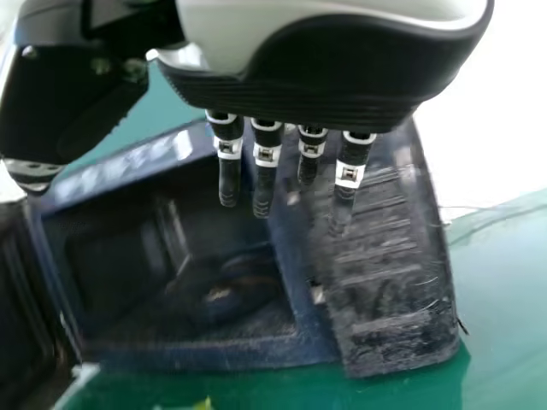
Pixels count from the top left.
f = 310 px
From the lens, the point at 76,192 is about 306 mm away.
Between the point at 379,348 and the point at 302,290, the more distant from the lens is the point at 302,290.
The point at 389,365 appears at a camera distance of 226 mm.
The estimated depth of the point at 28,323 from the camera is 280 mm.
